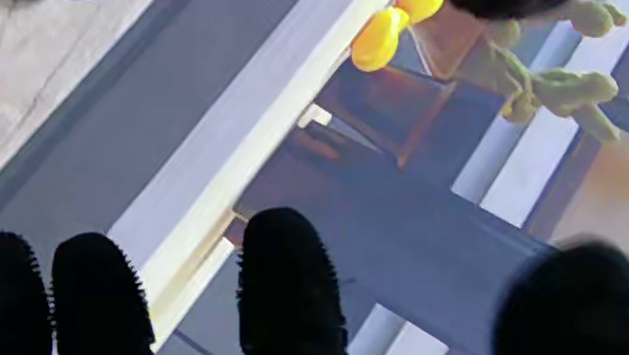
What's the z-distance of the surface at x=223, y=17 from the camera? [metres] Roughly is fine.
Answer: 0.47 m
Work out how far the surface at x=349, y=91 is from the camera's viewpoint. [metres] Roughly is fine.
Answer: 0.45 m
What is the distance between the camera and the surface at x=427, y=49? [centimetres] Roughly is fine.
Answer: 48 cm
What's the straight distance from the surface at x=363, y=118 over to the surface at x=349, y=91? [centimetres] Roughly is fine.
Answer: 2 cm
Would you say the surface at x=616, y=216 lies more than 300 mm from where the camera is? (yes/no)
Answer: Yes
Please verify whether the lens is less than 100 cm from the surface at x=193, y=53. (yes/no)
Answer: Yes
